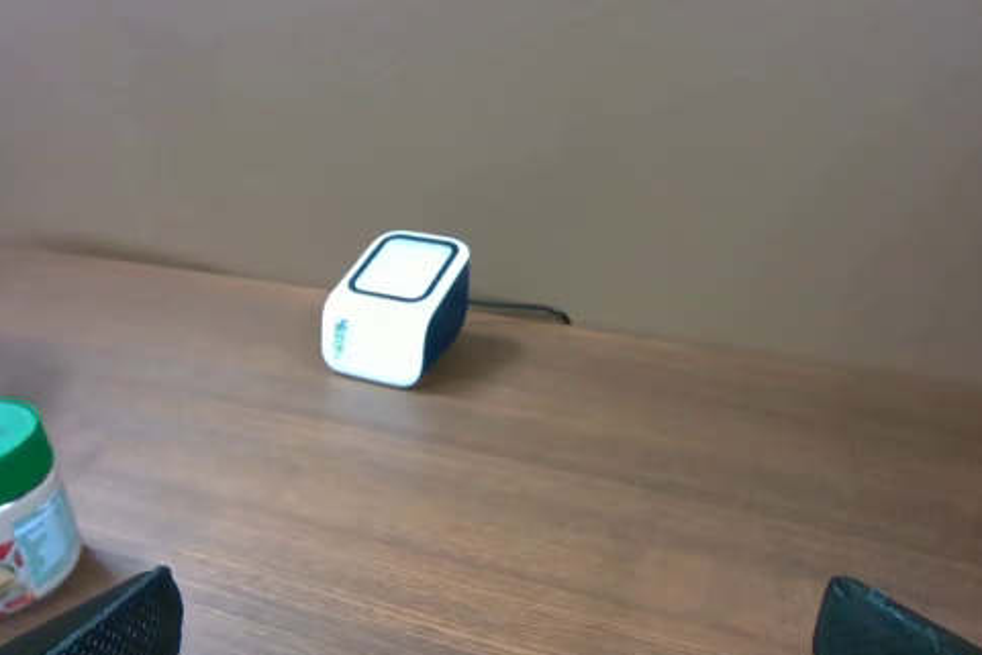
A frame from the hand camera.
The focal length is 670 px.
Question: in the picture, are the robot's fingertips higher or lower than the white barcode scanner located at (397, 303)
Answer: Lower.

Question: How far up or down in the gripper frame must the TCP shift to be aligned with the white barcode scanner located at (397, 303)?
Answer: 9.5 cm down.

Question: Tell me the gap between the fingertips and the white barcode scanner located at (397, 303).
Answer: About 42.4 cm.

